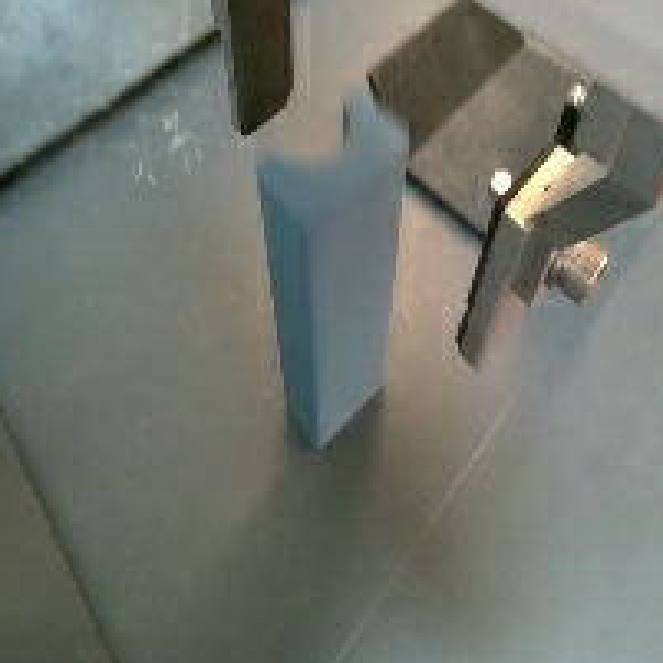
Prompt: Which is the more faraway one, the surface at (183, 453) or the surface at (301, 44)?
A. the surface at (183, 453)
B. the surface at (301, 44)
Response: B

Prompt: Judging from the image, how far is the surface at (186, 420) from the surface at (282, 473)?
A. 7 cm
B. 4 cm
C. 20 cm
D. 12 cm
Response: B

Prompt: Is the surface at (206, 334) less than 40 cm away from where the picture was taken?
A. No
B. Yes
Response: B

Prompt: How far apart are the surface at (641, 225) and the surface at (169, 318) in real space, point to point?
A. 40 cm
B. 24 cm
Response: B

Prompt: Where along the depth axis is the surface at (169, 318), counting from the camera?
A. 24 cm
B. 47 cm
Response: A

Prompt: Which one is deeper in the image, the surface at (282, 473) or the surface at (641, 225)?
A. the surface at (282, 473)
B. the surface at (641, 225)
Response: B

